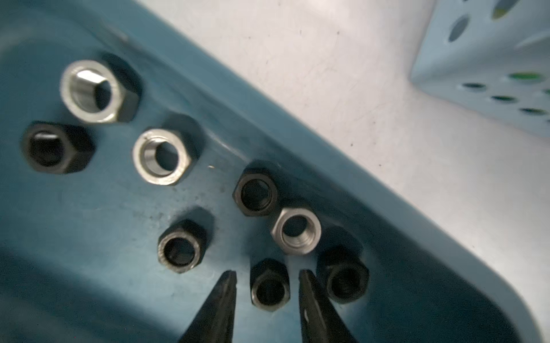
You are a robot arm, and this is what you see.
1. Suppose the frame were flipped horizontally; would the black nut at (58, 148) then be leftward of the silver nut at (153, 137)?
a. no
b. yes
a
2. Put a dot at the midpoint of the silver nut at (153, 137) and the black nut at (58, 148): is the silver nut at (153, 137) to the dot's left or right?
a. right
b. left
a
